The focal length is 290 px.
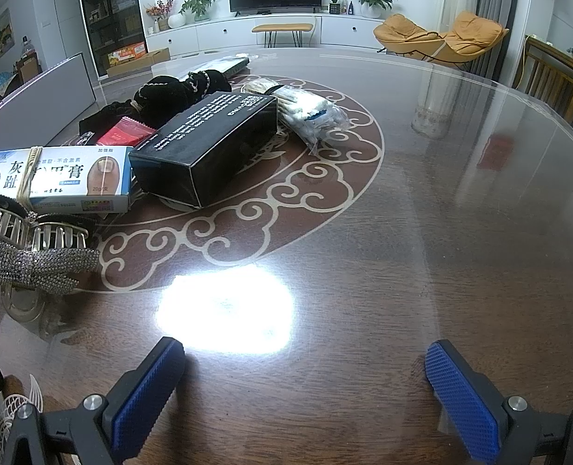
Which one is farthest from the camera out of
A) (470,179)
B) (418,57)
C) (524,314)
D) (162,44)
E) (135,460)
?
(162,44)

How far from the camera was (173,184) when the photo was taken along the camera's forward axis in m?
0.153

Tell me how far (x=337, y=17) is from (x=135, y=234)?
8.462ft

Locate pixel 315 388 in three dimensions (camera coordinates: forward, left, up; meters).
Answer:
(0.094, -0.010, -0.057)

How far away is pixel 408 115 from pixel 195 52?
279.6cm

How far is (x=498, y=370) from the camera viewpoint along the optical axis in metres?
0.088

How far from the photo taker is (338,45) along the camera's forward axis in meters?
2.078

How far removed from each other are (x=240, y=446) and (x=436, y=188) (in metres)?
0.179

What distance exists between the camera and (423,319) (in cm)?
10.9

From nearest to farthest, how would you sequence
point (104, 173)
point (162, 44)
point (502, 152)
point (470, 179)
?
1. point (104, 173)
2. point (470, 179)
3. point (502, 152)
4. point (162, 44)

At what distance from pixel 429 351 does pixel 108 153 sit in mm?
204

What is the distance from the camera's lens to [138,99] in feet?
0.678

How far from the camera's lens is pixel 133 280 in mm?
131

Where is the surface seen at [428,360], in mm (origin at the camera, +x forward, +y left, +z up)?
(92, -54, -49)

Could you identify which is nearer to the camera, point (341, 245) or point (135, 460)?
point (135, 460)

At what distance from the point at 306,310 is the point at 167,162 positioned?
10.5cm

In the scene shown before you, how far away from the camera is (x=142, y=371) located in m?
0.077

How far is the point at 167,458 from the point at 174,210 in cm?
13.3

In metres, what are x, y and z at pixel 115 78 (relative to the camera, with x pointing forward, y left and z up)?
(0.480, 0.377, 0.347)

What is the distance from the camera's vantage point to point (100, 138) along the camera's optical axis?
0.595 feet

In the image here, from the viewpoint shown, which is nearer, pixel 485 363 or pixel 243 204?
pixel 485 363

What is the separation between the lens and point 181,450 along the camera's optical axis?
78 mm

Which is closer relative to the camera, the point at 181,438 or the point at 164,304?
the point at 181,438
